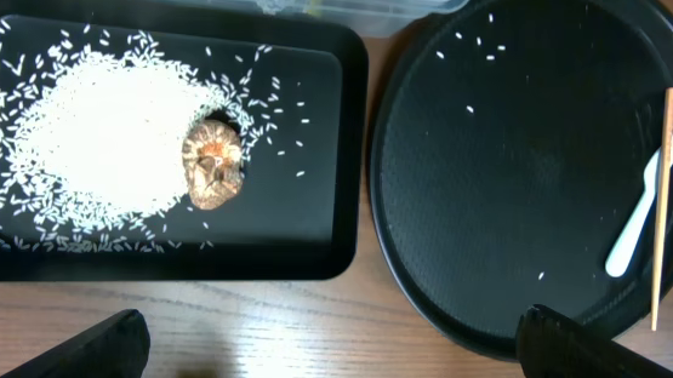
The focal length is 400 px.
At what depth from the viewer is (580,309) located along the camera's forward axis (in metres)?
0.39

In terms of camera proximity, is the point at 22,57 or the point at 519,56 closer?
the point at 22,57

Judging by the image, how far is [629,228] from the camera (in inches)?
15.35

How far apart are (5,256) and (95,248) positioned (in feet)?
0.19

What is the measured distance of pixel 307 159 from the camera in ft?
1.05

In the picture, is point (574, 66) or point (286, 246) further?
point (574, 66)

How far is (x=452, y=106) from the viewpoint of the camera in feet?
1.12

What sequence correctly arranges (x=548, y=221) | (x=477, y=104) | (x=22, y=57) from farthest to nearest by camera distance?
(x=548, y=221), (x=477, y=104), (x=22, y=57)

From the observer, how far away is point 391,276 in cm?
34.8

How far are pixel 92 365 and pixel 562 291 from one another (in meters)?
0.42

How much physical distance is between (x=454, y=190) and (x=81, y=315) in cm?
31.8

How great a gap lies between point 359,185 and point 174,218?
0.14 m

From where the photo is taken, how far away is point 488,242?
1.191ft

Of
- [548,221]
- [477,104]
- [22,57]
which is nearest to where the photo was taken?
[22,57]

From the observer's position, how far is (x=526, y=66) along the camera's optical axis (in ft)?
1.17

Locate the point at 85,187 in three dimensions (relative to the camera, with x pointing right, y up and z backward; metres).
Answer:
(-0.183, 0.001, -0.284)

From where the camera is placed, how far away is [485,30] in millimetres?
343

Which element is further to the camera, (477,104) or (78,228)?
(477,104)

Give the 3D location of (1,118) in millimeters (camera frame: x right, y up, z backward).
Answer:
(-233, 49, -270)

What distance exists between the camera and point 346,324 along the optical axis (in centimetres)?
34.2

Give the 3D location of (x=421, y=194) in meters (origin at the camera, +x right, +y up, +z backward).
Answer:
(0.074, -0.005, -0.344)

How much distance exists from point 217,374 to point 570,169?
369 millimetres

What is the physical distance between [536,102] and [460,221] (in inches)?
5.15
